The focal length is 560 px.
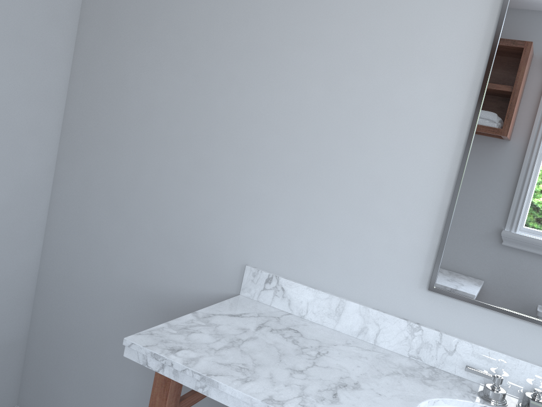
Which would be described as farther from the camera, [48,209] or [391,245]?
[48,209]

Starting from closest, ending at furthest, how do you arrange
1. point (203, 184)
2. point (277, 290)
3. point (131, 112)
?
point (277, 290), point (203, 184), point (131, 112)

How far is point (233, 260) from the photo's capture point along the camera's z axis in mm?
2012

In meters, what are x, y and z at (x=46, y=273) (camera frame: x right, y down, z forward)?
(-0.98, 0.31, 2.42)

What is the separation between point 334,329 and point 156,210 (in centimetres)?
82

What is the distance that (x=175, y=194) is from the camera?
6.93 feet

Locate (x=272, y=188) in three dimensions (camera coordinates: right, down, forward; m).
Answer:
(0.01, -0.05, 1.94)

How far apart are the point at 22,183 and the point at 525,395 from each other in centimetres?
194

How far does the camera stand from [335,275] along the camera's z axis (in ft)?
6.06

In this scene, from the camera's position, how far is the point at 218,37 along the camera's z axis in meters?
2.01

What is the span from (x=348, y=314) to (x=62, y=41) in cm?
156

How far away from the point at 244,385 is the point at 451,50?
1.12 m

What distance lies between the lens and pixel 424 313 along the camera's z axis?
68.0 inches

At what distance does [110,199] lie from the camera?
2.25 metres

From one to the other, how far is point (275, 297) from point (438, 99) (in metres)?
0.83

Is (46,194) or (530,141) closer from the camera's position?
(530,141)

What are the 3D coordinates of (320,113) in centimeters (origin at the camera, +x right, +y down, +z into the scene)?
(17, -30, 185)

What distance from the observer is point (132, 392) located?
2.23 m

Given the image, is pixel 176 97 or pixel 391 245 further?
pixel 176 97

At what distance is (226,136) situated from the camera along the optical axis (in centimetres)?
201

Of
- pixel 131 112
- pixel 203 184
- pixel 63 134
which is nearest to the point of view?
pixel 203 184

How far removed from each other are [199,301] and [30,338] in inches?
36.7

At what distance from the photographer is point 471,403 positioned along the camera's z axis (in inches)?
59.5
